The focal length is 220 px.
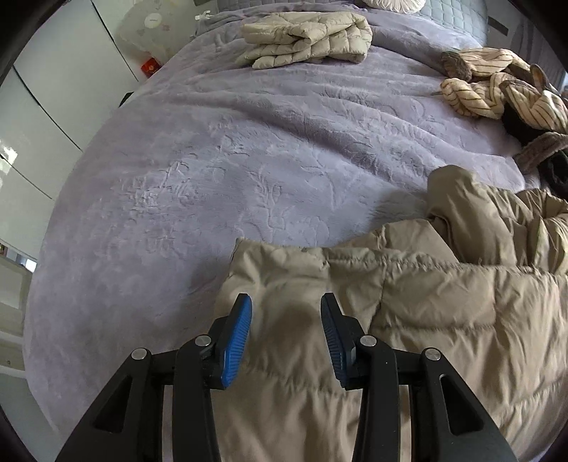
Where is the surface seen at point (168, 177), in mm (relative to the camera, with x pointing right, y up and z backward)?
(-172, 93, -275)

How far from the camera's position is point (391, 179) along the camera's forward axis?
0.22m

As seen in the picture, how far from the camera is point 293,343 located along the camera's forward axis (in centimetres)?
11.7

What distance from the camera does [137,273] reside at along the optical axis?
0.721ft

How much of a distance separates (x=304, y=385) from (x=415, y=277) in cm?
9.3

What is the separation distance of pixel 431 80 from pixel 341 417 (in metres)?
0.58

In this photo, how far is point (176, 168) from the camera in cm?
28.0

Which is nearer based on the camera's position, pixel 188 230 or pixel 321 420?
pixel 321 420

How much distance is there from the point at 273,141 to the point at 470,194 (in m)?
0.23

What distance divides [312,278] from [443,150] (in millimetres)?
261

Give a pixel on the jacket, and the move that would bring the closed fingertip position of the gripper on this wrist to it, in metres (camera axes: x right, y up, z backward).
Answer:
(408, 313), offset (0.073, -0.008, 0.019)

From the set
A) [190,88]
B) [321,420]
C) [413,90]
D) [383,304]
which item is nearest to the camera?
[321,420]

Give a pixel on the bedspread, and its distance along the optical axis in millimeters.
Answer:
[213,171], 261 millimeters

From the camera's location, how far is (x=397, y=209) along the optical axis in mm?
204

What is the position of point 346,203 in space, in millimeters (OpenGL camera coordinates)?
(60, 39, -214)

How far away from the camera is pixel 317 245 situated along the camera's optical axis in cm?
20.0

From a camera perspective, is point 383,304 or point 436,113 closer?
point 383,304

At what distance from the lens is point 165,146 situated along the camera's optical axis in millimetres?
315

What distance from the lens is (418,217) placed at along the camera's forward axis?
0.642 ft
